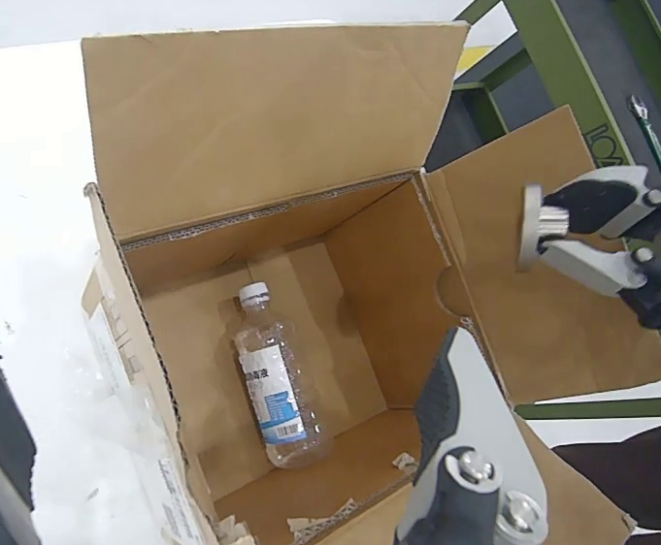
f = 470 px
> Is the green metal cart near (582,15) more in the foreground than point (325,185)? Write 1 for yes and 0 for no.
0
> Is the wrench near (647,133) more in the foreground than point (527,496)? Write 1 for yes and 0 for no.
0
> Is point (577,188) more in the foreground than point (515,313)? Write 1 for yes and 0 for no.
1
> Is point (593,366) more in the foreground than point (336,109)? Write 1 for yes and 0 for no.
0
